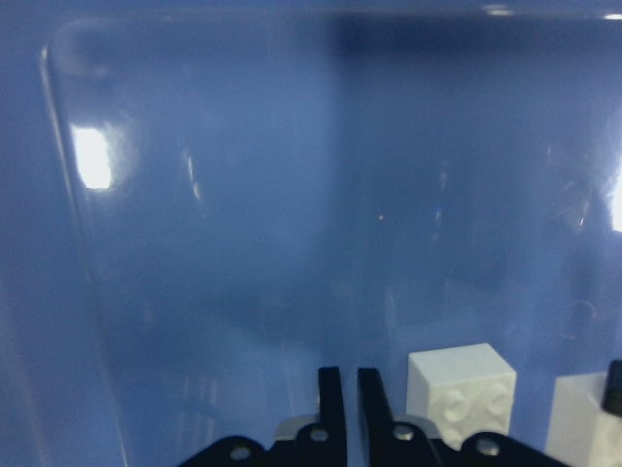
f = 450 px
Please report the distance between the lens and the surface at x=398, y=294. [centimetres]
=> 15.9 centimetres
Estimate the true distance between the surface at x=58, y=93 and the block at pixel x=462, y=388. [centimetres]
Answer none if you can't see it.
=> 15.0 centimetres
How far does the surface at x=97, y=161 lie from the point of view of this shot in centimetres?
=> 12.8 centimetres
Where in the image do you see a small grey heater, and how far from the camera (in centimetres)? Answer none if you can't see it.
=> none
